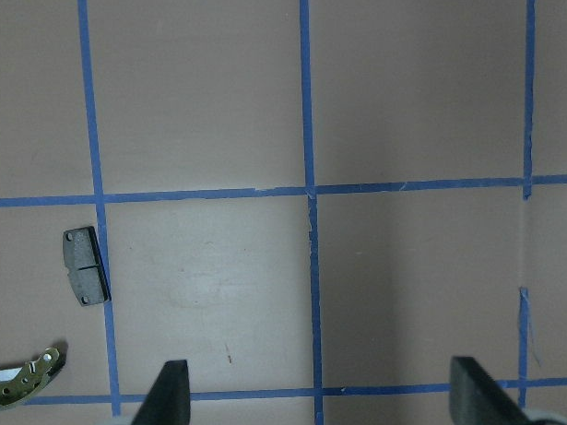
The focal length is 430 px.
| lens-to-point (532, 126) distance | 472 millimeters. |
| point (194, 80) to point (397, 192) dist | 257 millimeters. |
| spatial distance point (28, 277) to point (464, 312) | 506 millimeters. |
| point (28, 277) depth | 494 millimeters. |
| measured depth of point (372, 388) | 504 millimeters. |
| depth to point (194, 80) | 470 millimeters. |
